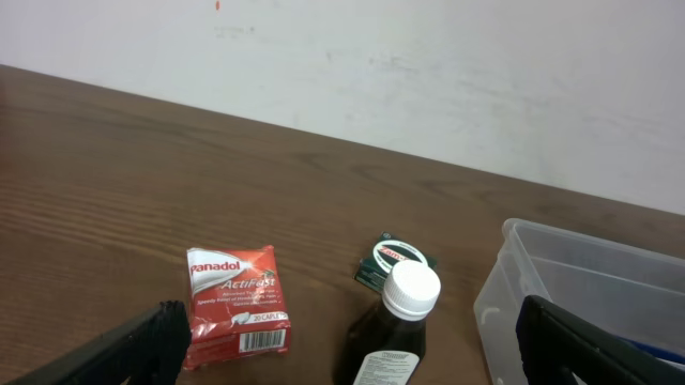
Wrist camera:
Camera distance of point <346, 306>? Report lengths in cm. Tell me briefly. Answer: 31.2 cm from the camera.
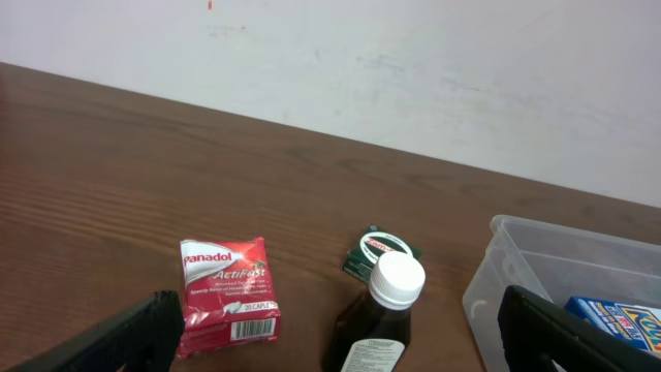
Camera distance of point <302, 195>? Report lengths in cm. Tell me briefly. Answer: 43.4 cm from the camera.
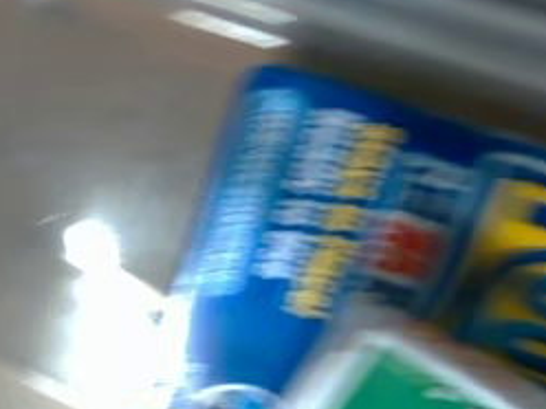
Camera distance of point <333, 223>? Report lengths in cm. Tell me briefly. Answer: 14.7 cm from the camera.
